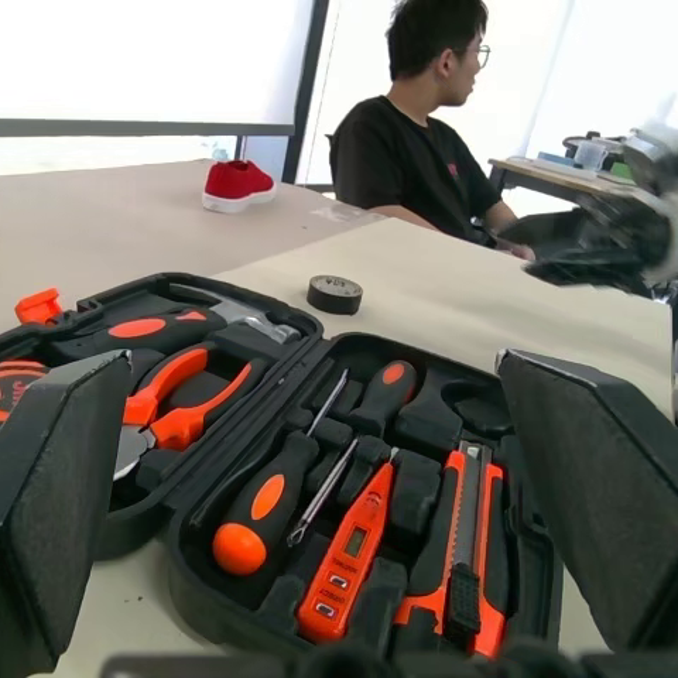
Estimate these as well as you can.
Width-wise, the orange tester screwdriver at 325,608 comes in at 1.7 cm.
